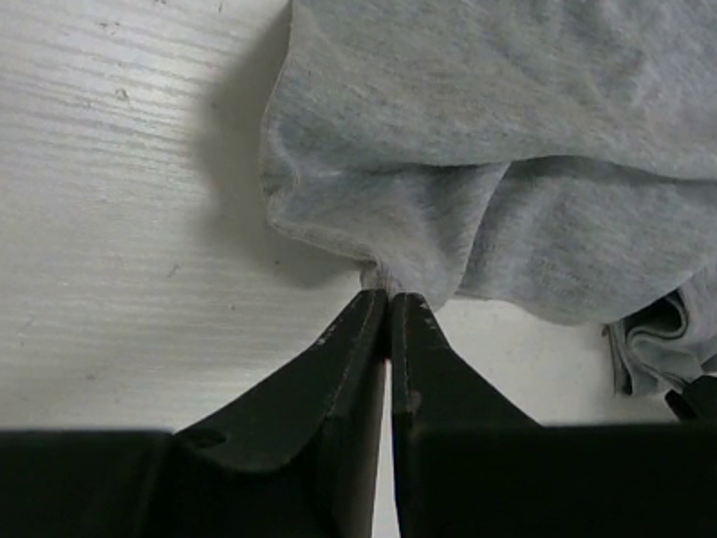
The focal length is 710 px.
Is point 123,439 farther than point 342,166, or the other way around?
point 342,166

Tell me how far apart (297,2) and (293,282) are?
3.11 inches

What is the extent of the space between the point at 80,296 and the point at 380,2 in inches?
4.67

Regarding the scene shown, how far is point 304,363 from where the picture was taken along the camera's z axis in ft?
0.34

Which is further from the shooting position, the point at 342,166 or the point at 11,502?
the point at 342,166

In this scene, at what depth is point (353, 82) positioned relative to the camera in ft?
0.59

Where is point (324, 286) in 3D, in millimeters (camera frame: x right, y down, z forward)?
(-10, 5, 209)

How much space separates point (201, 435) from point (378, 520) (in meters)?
0.16

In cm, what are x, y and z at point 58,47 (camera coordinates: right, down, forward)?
(-6.9, -5.1, 16.5)

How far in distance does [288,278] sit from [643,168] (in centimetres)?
12.4

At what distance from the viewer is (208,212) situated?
188mm

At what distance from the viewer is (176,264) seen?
18.4 centimetres

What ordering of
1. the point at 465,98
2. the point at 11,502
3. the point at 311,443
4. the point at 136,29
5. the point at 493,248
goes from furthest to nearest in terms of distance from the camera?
the point at 493,248, the point at 465,98, the point at 136,29, the point at 311,443, the point at 11,502

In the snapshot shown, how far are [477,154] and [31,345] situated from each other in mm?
122

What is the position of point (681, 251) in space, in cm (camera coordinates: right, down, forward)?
(11.9, -0.6, 25.2)

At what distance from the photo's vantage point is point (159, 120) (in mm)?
179

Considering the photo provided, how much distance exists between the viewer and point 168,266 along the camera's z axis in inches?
7.22

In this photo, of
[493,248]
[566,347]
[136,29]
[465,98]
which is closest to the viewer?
[136,29]

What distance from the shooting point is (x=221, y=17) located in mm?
186

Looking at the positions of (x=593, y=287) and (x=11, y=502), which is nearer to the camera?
(x=11, y=502)

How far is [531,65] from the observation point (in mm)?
217

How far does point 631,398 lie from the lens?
0.30m
